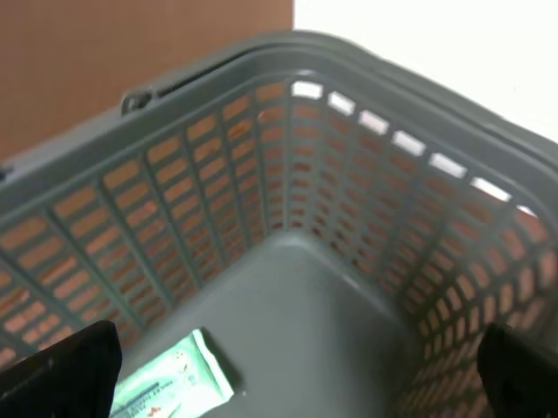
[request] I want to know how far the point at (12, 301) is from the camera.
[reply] 10.5 inches
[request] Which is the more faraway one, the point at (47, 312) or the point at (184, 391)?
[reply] The point at (184, 391)
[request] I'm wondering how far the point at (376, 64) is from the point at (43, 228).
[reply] 10.6 inches
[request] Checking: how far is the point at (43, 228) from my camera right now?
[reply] 10.1 inches
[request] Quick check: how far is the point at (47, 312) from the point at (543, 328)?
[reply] 13.1 inches
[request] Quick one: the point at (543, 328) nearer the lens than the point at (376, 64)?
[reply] Yes
